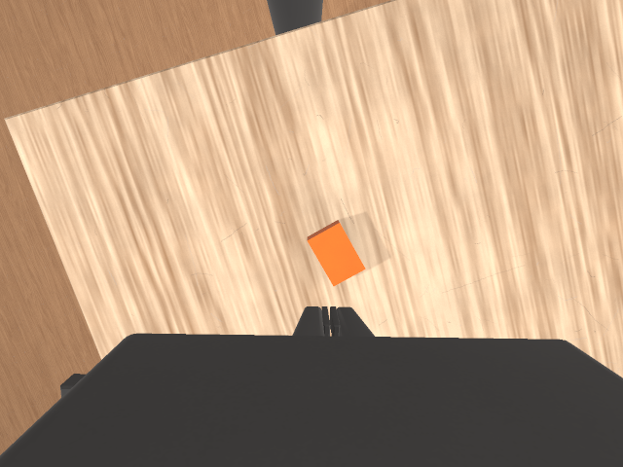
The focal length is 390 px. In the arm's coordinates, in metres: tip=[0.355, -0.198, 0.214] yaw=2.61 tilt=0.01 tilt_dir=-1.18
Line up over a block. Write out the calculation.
Block: pixel (335, 253)
Where the gripper would land: (318, 238)
Offset right in the image ≈ 0.014 m
Offset up in the image ≈ -0.012 m
Image right, in the arm's axes = (cos(yaw), sin(yaw)) = (cos(2.61), sin(2.61)) = (-0.862, 0.507)
Image up, in the arm's axes = (-sin(yaw), cos(yaw)) = (-0.507, -0.862)
Move = offset right * image right + offset up * image up = 0.014 * (-0.862, 0.507) + (-0.012) * (-0.507, -0.862) = (-0.006, 0.017) m
Goal = tip + move = (0.355, -0.198) + (-0.006, 0.017) = (0.349, -0.181) m
Length of the move = sqrt((-0.006)^2 + 0.017^2) = 0.018 m
Lined up to begin with (within 0.02 m)? 0.018 < 0.02, so yes
